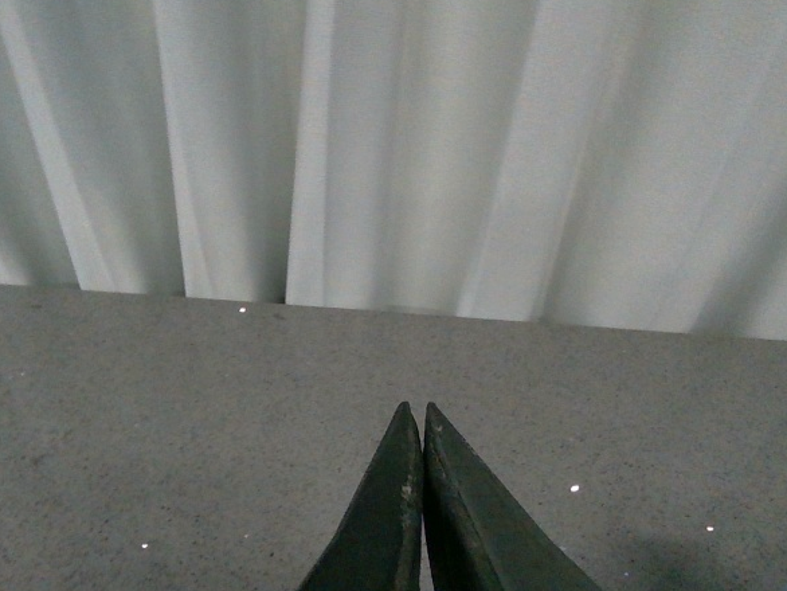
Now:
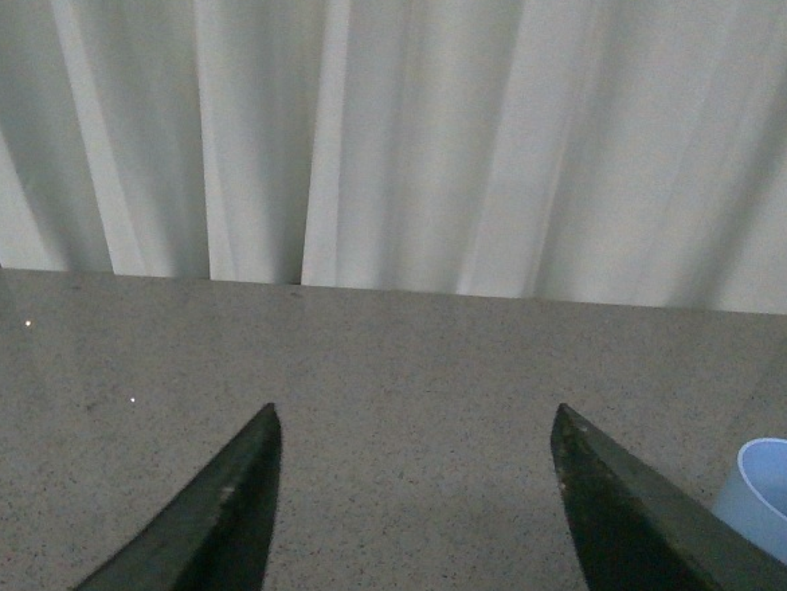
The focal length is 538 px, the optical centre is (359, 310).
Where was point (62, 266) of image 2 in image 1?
[24, 280]
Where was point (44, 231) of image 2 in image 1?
[1, 242]
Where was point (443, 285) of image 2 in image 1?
[443, 306]
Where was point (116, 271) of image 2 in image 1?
[82, 287]
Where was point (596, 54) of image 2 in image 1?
[624, 51]
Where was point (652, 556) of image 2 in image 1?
on the gripper
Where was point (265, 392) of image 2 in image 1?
[236, 442]
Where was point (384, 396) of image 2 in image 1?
[372, 448]
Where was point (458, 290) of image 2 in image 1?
[459, 312]
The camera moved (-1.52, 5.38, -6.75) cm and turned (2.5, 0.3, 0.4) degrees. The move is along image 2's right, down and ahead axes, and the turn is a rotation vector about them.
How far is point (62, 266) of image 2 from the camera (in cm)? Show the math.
In image 1: (24, 280)
Lens distortion: small
With the camera's turn undone = (24, 280) rotated by (-2.5, -0.3, -0.4) degrees = (20, 306)
Shift in x = 20 - 62 = -42 px
Pixels from centre = 20 - 359 = -339 px
Depth = (focal length * move right - pixels from centre * move ahead) / shift = (538 * (-1.52) - (-339) * (-6.75)) / (-42) = (-817.76 - 2288.25) / (-42) = -3106.01 / (-42) = 74.0 cm
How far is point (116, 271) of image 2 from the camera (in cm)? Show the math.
In image 1: (82, 287)
Lens distortion: small
With the camera's turn undone = (82, 287) rotated by (-2.5, -0.3, -0.4) degrees = (79, 312)
Shift in y = 312 - 271 = 41 px
Pixels from centre = 312 - 310 = 2 px
Depth = (focal length * move down - pixels from centre * move ahead) / shift = (538 * 5.38 - 2 * (-6.75)) / 41 = (2894.44 - (-13.5)) / 41 = 2907.94 / 41 = 70.9 cm
